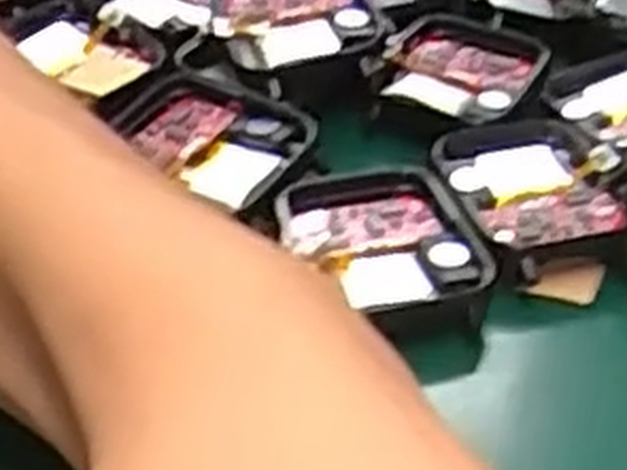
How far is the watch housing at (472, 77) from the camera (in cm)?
32.1
